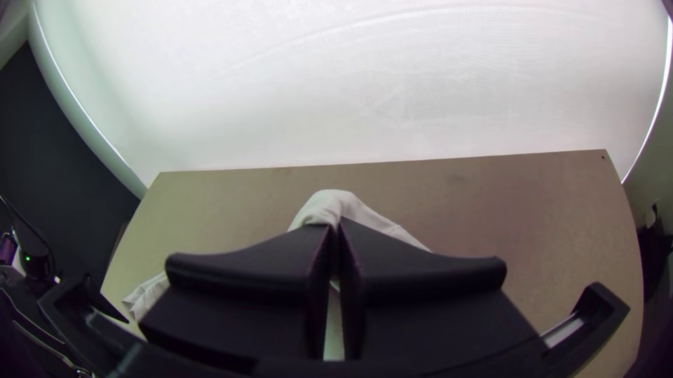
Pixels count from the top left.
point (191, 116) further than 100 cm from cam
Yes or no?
no

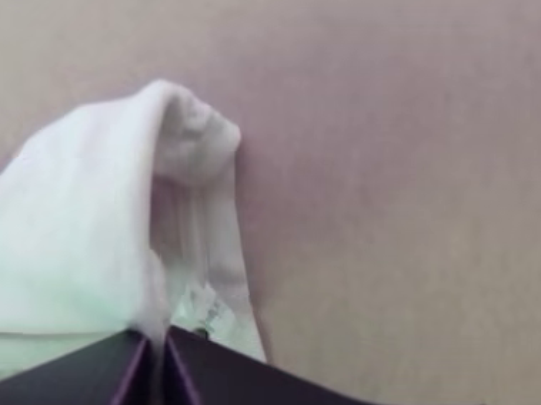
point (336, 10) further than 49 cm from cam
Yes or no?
no

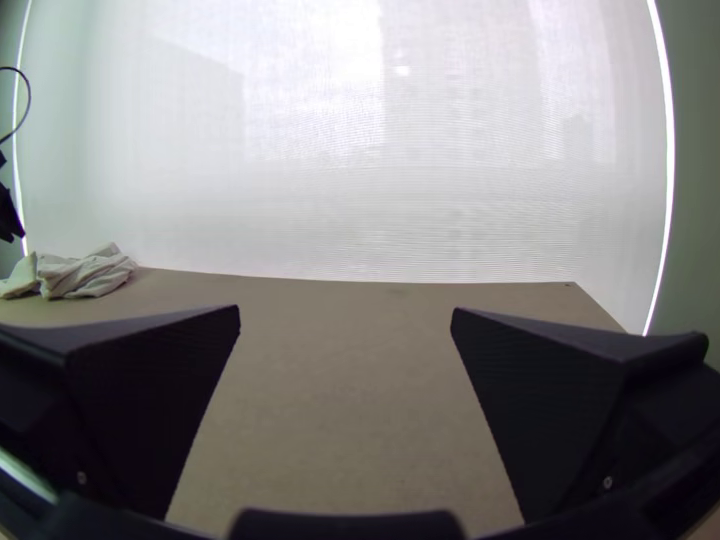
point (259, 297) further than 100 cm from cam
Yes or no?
no

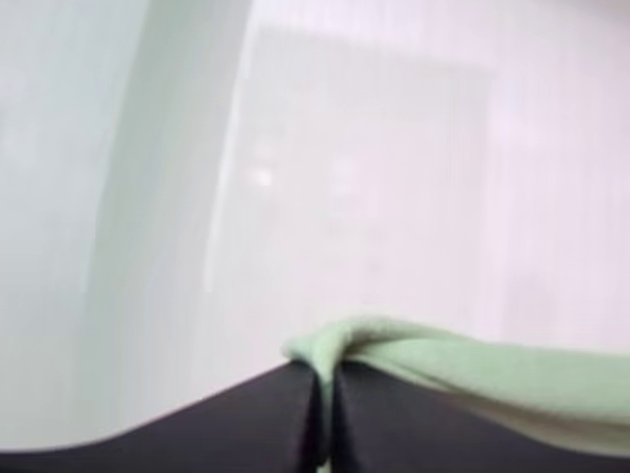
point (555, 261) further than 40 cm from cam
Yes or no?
yes

